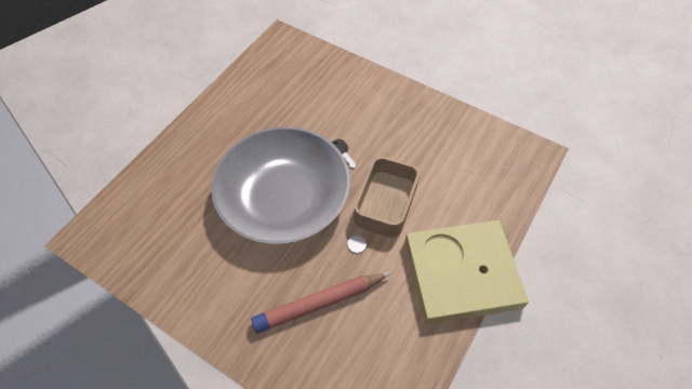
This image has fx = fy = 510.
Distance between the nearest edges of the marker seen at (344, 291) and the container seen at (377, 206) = 41 mm
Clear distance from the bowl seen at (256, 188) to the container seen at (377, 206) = 9 mm
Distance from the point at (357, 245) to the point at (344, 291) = 56 mm
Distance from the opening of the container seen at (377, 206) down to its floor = 25 mm
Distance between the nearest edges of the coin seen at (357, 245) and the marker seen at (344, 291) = 28 mm
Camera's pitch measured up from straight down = 31 deg
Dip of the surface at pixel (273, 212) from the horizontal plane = 0 deg
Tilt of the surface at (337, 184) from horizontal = 46 deg
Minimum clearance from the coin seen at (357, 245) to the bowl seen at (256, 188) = 29 mm
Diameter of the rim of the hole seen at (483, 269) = 9 mm
